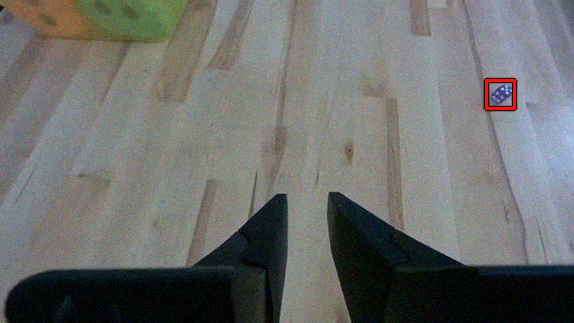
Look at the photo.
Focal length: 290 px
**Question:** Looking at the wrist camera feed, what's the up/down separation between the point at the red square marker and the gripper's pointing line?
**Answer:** 0.016m up.

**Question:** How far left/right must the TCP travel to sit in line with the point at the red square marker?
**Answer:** 0.207m right, roughly.

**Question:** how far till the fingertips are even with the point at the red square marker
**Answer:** Approx. 0.200m.

